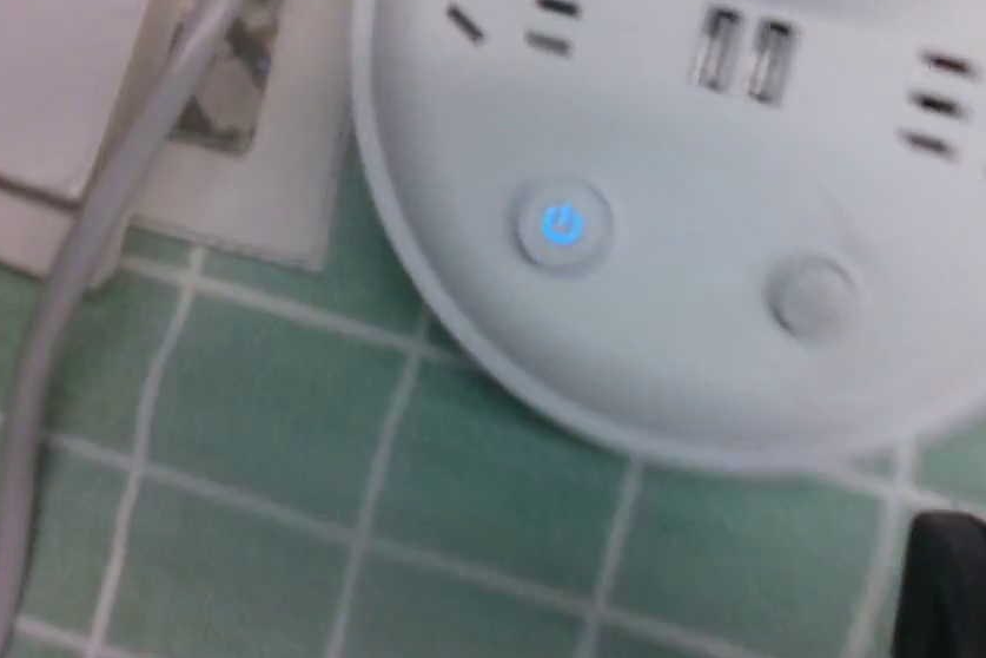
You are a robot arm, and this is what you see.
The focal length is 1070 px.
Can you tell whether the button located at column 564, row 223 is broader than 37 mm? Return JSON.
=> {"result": false}
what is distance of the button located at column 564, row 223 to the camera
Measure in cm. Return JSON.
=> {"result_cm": 17.5}
